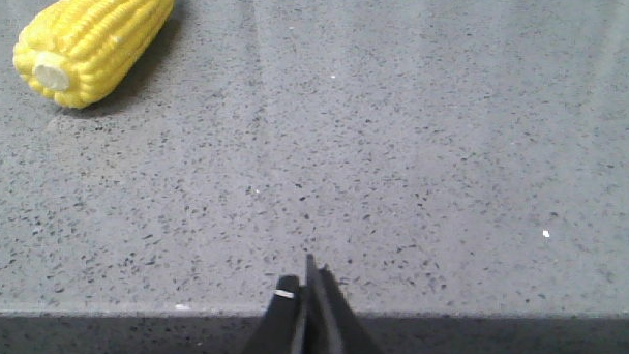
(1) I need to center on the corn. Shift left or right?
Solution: Left
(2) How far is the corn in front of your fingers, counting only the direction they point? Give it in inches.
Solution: 6.2 inches
